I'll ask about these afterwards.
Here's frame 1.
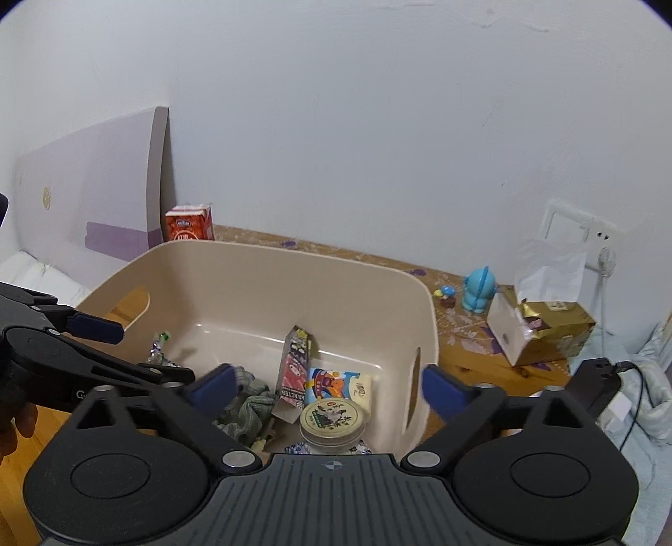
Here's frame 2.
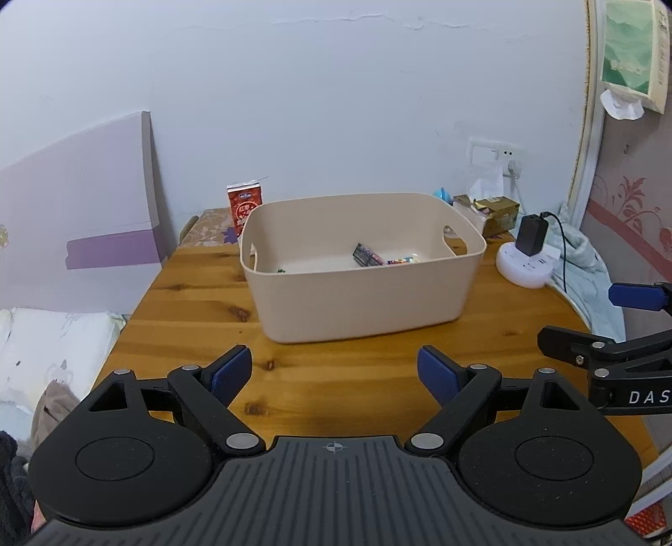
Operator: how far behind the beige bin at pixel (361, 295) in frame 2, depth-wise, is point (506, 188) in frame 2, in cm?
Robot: about 41.1 cm
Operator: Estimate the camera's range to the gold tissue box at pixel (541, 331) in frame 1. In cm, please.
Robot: about 31.1 cm
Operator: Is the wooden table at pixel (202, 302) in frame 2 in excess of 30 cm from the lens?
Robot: yes
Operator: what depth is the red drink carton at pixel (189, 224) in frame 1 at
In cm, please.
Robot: about 37.5 cm
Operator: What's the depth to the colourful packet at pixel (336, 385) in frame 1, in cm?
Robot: about 28.7 cm
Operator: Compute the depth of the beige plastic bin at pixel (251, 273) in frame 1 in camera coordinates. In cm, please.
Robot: about 32.5 cm
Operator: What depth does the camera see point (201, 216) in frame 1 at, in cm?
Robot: about 37.4 cm
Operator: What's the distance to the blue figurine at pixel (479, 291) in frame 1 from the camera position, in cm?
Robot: about 41.5 cm
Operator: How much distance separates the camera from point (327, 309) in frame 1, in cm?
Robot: about 32.2 cm
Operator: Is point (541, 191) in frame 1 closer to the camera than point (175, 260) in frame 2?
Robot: yes
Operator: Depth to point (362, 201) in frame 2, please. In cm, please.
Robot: about 48.3 cm
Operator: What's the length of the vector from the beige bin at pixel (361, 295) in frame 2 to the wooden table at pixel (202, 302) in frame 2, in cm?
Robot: about 26.6 cm
